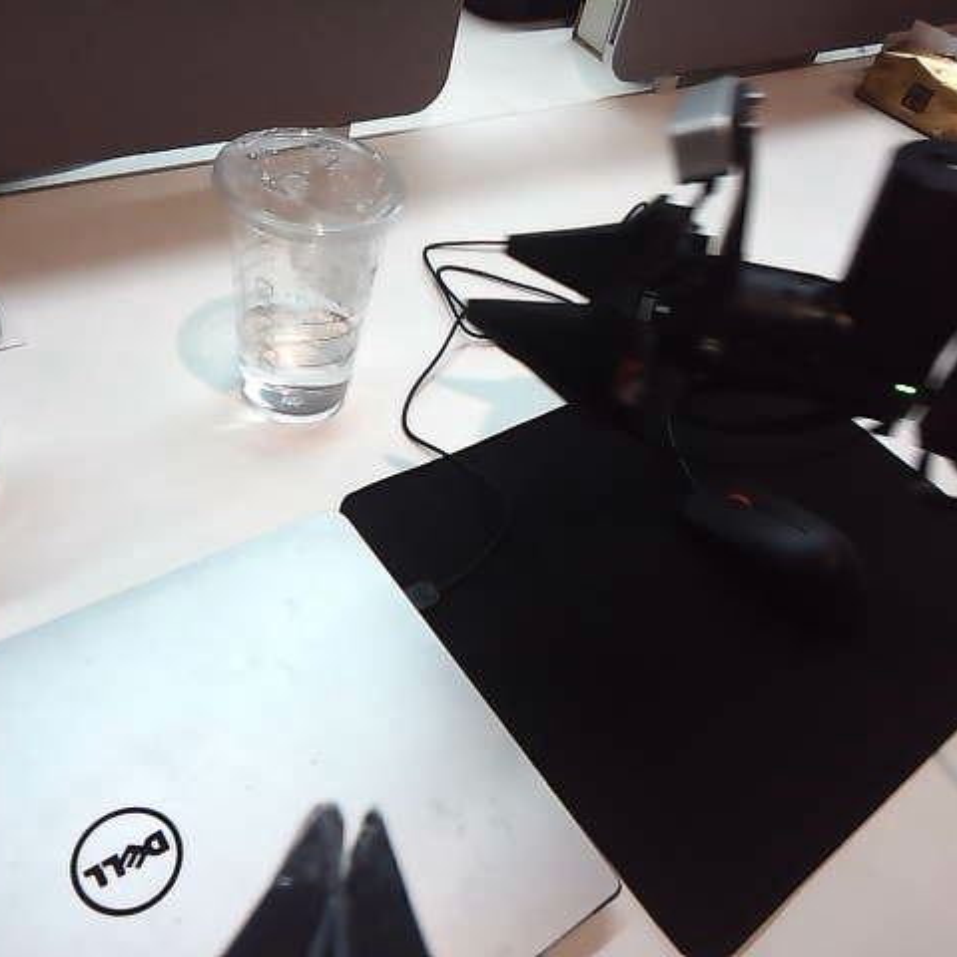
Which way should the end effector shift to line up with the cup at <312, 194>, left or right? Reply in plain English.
From the hand's current position, the cup at <312, 194> is to the left.
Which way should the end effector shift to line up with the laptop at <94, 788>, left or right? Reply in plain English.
From the hand's current position, the laptop at <94, 788> is to the left.
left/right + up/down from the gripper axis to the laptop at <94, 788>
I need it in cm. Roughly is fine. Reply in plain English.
The in-plane displacement from the gripper axis to the laptop at <94, 788> amounts to 13 cm left and 20 cm down.
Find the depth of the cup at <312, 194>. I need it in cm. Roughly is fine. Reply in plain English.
Relative to the camera, the cup at <312, 194> sits at a depth of 45 cm.
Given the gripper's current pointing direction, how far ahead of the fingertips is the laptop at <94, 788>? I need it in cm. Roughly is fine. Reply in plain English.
Along the tool axis, the laptop at <94, 788> sits beyond the tool tip by 19 cm.
